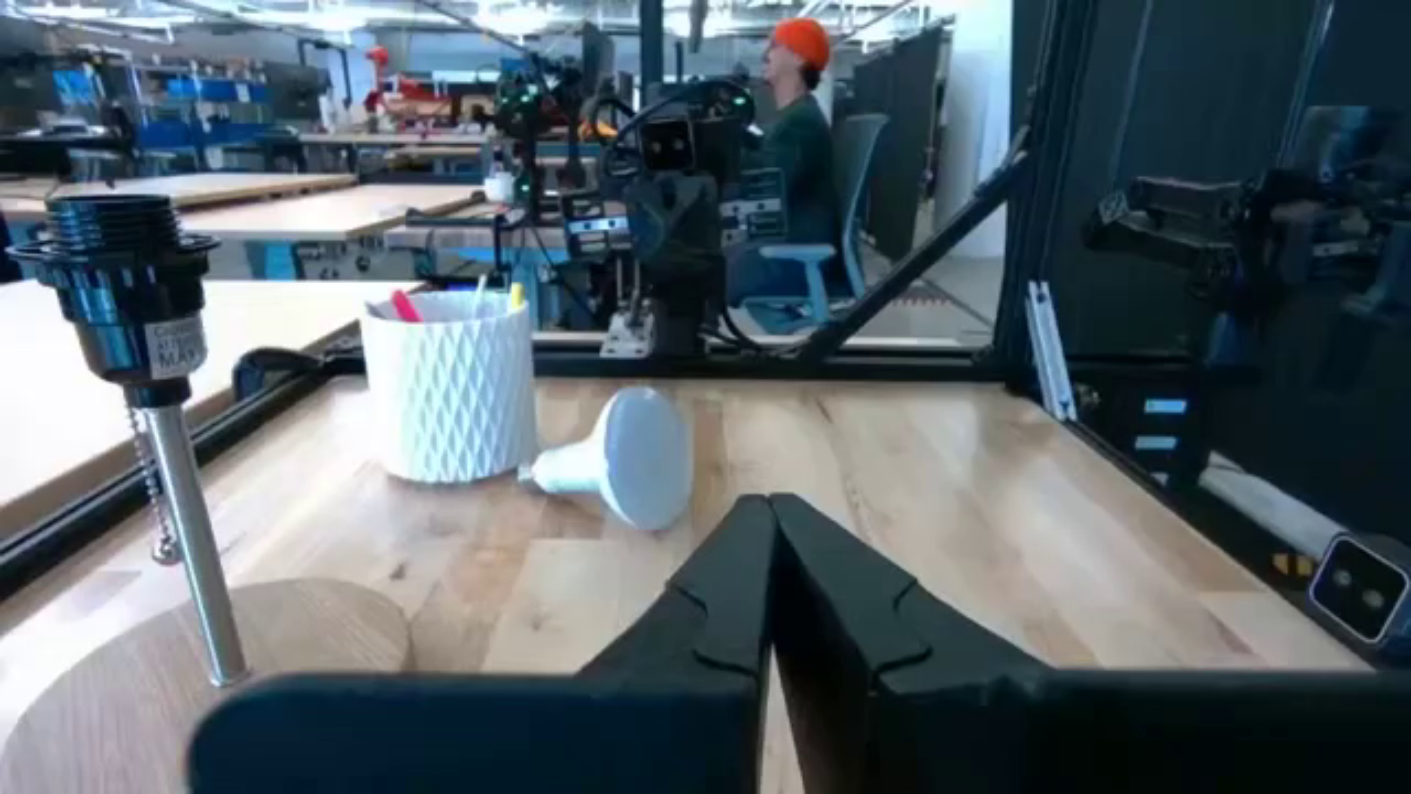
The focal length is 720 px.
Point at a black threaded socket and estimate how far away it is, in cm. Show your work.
Pixel: (120, 263)
Endpoints: (82, 341), (180, 228)
Span in pixels = √((180 - 82)² + (341 - 228)²) = 150 px
Real span ≈ 4.7 cm
Distance from the camera = focal length × real span / span in pixels = 720 × 4.7 / 150 = 22.6 cm
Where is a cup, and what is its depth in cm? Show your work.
Pixel: (453, 360)
Endpoints: (370, 394), (533, 380)
Span in pixels = √((533 - 370)² + (394 - 380)²) = 164 px
Real span ≈ 11.3 cm
Distance from the camera = focal length × real span / span in pixels = 720 × 11.3 / 164 = 49.6 cm
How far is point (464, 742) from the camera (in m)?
0.035
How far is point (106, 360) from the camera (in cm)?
23.1
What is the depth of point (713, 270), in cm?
72.9
